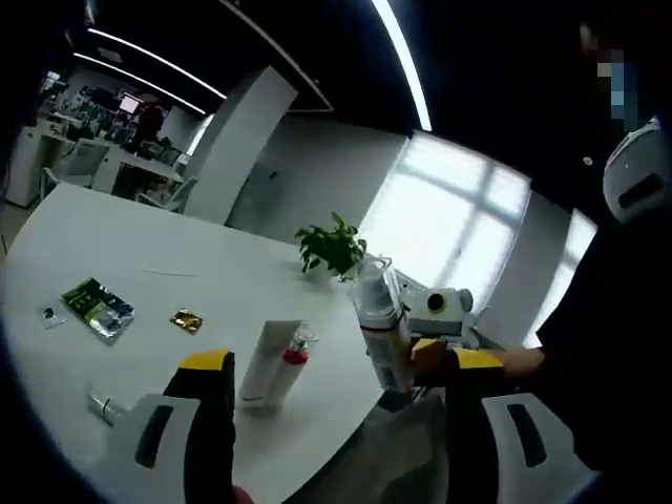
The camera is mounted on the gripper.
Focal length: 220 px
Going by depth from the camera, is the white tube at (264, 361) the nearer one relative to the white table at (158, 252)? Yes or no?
Yes.
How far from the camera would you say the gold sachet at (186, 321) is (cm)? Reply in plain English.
In this image, the depth of the gold sachet at (186, 321) is roughly 37.2 cm.
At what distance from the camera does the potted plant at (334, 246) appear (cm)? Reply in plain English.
The distance from the camera to the potted plant at (334, 246) is 108.9 cm.
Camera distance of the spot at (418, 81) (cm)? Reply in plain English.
The camera sees the spot at (418, 81) at a depth of 151.3 cm.
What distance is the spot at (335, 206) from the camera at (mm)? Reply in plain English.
The spot at (335, 206) sits 2931 mm from the camera.
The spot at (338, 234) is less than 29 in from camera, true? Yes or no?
No.
